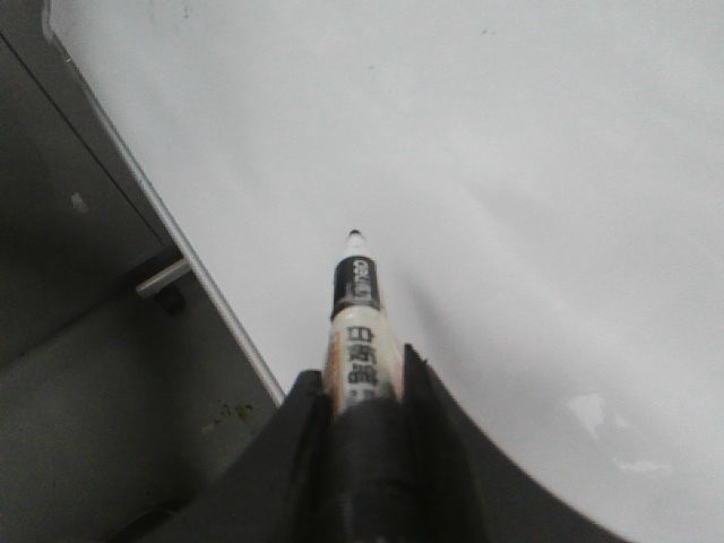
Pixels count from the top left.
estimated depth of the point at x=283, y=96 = 36.6 centimetres.
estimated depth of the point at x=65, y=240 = 105.6 centimetres.
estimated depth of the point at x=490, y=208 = 26.2 centimetres.
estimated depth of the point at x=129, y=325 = 123.6 centimetres.
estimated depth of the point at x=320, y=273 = 37.6 centimetres.
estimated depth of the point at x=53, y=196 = 95.9 centimetres.
